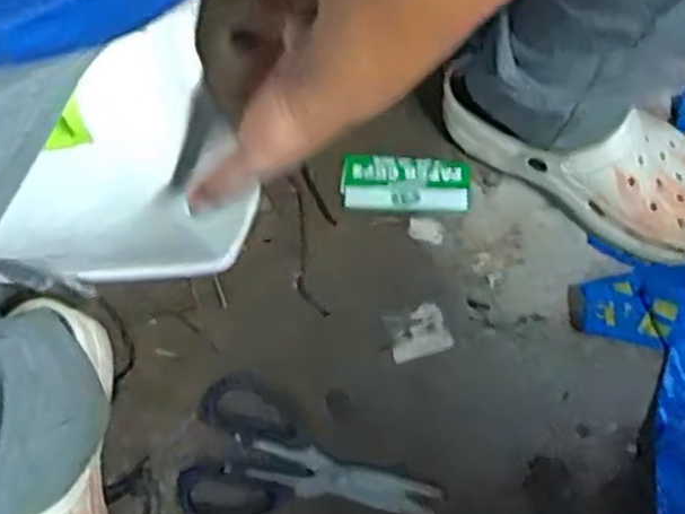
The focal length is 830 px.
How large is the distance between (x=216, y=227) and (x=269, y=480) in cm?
18.4

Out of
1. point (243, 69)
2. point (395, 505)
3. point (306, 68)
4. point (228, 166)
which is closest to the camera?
point (306, 68)

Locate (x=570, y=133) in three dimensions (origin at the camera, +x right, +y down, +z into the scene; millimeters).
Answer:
(160, -86, 566)

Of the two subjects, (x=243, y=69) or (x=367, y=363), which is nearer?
(x=243, y=69)

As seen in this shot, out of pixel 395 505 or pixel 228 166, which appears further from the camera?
pixel 395 505

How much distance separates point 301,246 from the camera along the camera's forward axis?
0.651 m

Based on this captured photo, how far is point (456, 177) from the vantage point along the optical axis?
65.8 centimetres

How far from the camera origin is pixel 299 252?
0.650 meters

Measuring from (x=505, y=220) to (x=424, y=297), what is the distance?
92mm

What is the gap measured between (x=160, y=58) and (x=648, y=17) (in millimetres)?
275

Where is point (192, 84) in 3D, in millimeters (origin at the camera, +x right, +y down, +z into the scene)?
(-89, -103, 491)

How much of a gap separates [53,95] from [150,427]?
347 millimetres

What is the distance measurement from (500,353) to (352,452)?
13.2cm

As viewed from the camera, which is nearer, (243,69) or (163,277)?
(243,69)

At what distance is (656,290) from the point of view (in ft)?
2.074

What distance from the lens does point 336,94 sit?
367 millimetres

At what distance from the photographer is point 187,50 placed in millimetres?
479

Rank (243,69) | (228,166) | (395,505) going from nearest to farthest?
(228,166), (243,69), (395,505)

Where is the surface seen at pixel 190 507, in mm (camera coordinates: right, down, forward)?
(-106, 175, 612)

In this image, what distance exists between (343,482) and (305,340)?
0.106 meters

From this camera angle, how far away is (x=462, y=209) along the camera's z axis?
2.148ft

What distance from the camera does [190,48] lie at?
1.572ft

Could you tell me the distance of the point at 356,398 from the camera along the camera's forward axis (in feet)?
2.052
